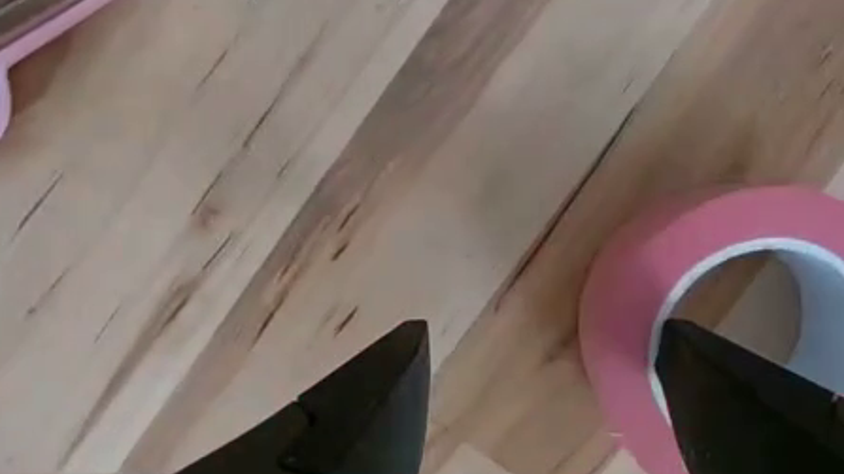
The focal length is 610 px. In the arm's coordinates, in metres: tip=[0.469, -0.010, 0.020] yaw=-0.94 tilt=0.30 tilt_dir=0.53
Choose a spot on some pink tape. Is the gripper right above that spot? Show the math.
Pink tape: at (684, 237)
Spot straight below the gripper: (539, 317)
Error right in the picture ≈ 0.023 m
Error up in the picture ≈ 0.019 m
Picture right, in the arm's axes = (cos(yaw), sin(yaw)) = (cos(-0.94), sin(-0.94)) = (0.590, -0.808)
Picture up, in the arm's axes = (-sin(yaw), cos(yaw)) = (0.808, 0.590)
Move = error right × picture right + error up × picture up = 0.023 × (0.590, -0.808) + 0.019 × (0.808, 0.590) = (0.029, -0.007) m
New position = tip + move = (0.469, -0.010) + (0.029, -0.007) = (0.498, -0.017) m
Distance to move = √(0.029² + (-0.007)²) = 0.030 m
Lined up (within 0.02 m)? 0.030 ≥ 0.02, so no
